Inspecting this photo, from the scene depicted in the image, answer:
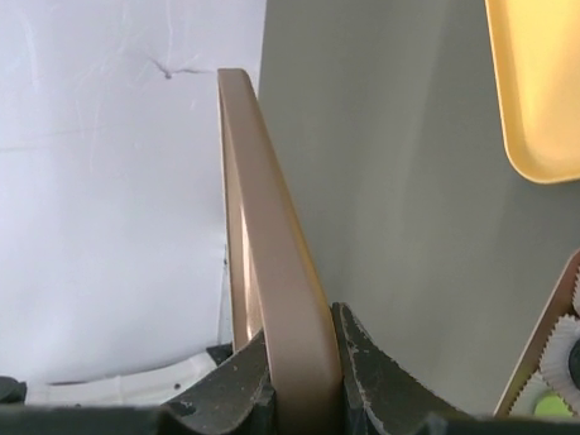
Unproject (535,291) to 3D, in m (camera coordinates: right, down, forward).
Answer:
(0.188, 0.057, 0.364)

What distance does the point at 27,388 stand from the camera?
1.693 feet

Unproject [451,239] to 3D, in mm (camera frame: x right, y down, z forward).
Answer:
(145, 20, 434)

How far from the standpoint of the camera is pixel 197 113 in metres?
0.80

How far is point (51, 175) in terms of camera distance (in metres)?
0.74

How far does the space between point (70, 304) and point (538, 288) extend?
736mm

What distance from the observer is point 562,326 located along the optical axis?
31.8cm

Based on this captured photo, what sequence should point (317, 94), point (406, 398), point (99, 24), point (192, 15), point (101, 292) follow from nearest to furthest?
point (406, 398), point (317, 94), point (99, 24), point (192, 15), point (101, 292)

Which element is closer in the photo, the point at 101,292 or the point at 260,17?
the point at 260,17

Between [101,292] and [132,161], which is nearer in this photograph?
[132,161]

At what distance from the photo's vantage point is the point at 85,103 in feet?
2.36

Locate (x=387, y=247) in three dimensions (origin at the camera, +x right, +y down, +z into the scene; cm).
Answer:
(10.2, 3.1, 51.3)

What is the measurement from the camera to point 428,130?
446mm

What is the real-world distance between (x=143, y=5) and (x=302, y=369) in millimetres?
714

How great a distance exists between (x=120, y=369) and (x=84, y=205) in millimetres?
346

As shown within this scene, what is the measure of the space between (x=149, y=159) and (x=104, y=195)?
0.288 feet

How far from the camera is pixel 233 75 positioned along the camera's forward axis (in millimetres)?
218

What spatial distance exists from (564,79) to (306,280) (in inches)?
11.98

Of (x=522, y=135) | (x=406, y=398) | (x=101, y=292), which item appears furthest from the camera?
(x=101, y=292)

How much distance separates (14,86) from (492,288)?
0.64 meters

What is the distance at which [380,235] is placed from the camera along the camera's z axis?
1.712 feet

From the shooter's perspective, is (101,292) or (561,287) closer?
(561,287)

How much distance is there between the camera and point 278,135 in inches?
27.66
